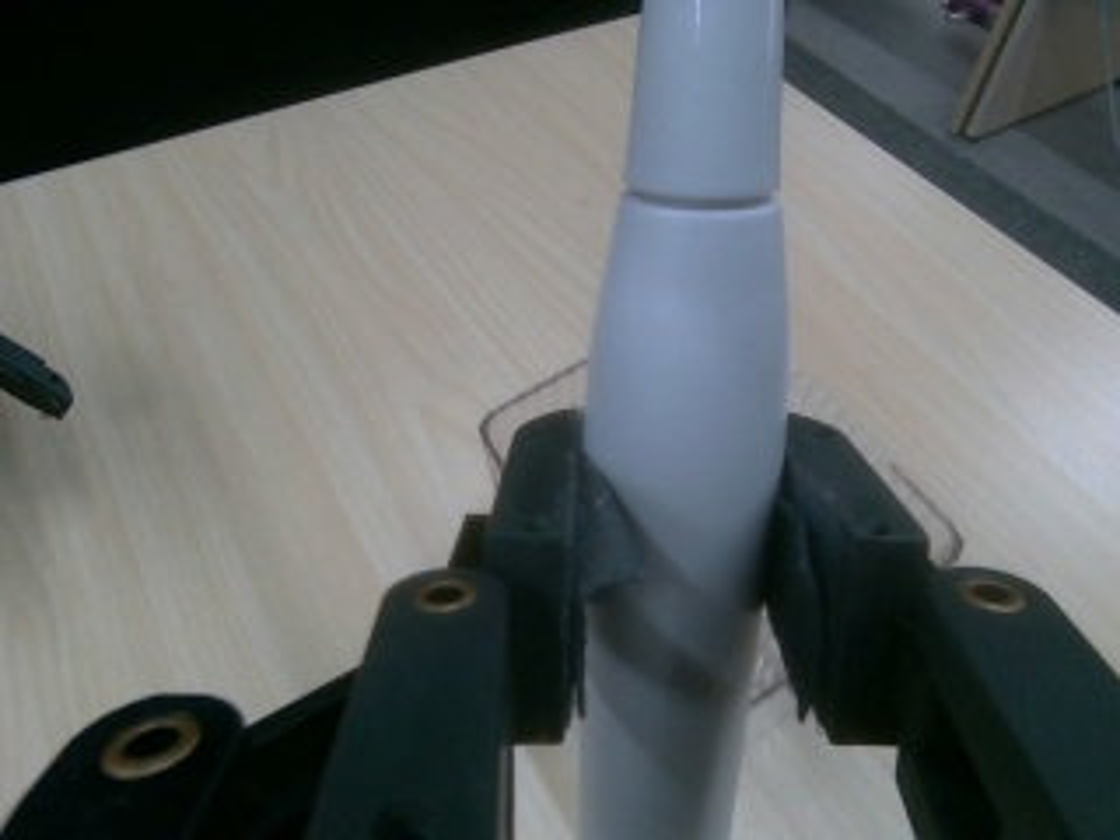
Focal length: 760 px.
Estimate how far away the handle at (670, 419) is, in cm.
8.7
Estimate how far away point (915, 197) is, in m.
0.476
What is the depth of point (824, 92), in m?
1.660
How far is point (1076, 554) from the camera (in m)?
0.326
